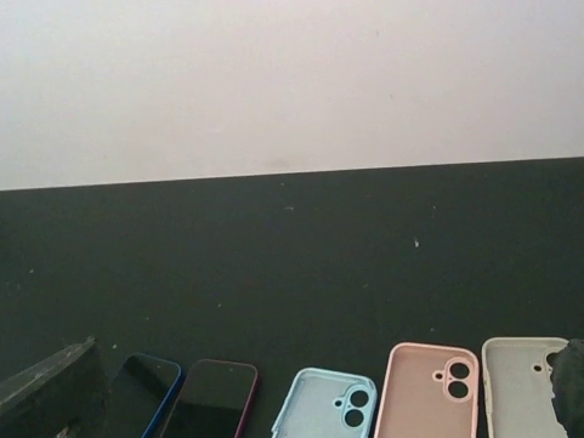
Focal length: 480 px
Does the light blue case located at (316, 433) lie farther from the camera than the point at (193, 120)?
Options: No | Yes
No
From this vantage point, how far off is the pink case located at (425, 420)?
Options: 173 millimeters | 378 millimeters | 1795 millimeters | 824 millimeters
378 millimeters
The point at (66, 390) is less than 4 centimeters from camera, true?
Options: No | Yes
No
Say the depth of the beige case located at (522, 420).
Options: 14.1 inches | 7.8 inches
14.1 inches
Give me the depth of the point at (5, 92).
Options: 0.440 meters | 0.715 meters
0.715 meters
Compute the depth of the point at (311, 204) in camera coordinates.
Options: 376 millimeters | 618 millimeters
618 millimeters
